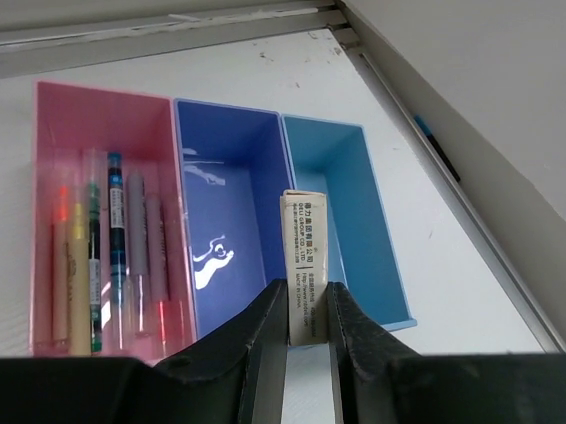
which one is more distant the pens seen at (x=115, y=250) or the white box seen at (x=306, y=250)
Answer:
pens
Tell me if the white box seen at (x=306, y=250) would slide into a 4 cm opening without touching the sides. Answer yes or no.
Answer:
yes
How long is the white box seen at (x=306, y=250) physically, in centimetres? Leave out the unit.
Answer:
5
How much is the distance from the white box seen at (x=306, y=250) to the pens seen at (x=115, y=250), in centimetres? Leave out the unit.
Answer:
18
